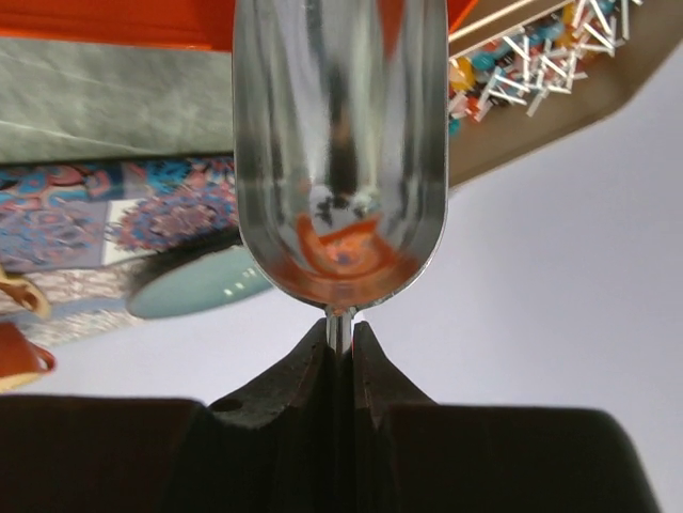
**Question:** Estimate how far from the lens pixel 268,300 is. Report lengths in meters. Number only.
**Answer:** 0.734

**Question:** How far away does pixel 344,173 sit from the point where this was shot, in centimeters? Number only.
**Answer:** 11.3

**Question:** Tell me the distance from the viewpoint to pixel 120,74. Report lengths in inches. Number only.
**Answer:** 7.3

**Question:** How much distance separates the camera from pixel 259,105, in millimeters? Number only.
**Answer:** 109

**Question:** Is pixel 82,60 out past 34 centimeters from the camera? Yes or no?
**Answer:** No

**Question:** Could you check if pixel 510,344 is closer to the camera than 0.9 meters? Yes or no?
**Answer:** Yes

